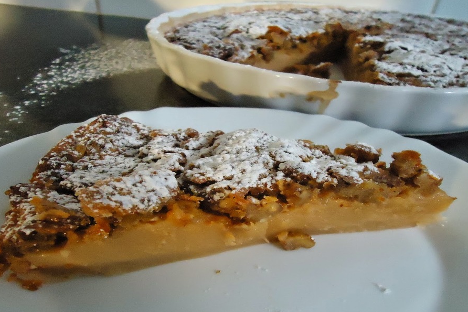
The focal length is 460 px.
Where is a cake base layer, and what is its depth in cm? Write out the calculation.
Pixel: (219, 236)
Edges: (11, 267), (451, 201)
Size in the image = sqrt((451 - 11)**2 + (267 - 201)**2) = 445 px
Real size ~ 12.8 cm
Depth = focal length * real size / size in the image = 460 * 12.8 / 445 = 13.2 cm
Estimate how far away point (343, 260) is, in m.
0.14
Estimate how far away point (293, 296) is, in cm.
12.4
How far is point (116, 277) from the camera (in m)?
0.13
